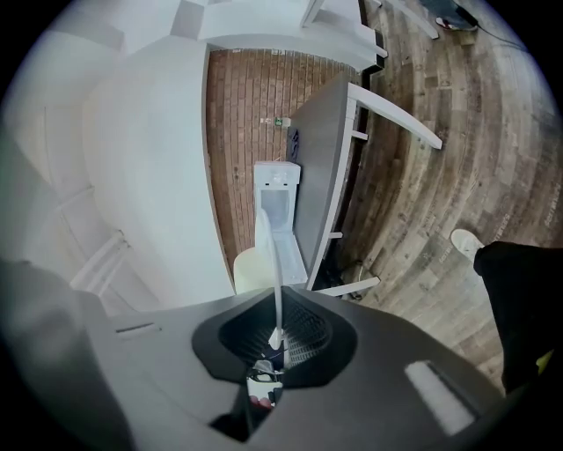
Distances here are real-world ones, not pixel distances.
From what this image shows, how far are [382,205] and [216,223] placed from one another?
153.0 cm

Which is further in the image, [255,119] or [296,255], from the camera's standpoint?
[255,119]

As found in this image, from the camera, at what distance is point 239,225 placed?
1.397m

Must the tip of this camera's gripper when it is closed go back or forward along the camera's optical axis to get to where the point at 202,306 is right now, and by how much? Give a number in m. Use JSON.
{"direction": "back", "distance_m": 0.043}

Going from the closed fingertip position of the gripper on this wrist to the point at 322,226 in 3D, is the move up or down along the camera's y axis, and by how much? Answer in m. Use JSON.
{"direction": "up", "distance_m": 0.043}

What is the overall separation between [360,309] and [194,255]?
5.656 feet

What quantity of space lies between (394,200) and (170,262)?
97.72 inches

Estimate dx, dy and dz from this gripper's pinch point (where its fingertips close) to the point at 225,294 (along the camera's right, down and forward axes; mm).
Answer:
(-881, 1054, 1755)

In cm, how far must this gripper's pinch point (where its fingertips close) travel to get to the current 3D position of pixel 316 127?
62.9

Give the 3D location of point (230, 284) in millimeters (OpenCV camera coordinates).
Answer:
(-725, 847, 1726)

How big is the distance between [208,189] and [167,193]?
413 millimetres

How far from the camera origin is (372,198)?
41.47 inches

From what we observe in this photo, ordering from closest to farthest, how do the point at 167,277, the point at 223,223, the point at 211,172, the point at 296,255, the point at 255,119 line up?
the point at 296,255 → the point at 255,119 → the point at 211,172 → the point at 223,223 → the point at 167,277

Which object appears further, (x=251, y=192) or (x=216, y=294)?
(x=216, y=294)

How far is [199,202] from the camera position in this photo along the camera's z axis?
106.6 cm

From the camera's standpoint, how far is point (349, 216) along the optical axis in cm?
137.3

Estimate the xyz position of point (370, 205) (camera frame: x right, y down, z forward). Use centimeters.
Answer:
(81.1, -17.1, 108.0)

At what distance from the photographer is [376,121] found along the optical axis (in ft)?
2.739

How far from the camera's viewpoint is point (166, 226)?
1.134 metres

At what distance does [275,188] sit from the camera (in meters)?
0.744

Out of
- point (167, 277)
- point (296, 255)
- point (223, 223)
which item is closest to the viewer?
point (296, 255)

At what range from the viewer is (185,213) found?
43.25 inches

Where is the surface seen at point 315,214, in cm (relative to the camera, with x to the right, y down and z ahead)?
(14.4, -4.2, 56.3)

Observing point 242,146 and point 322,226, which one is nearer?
point 322,226

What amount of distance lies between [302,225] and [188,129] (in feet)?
3.548

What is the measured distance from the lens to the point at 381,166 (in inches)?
35.86

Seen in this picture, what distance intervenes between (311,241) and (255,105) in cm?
110.7
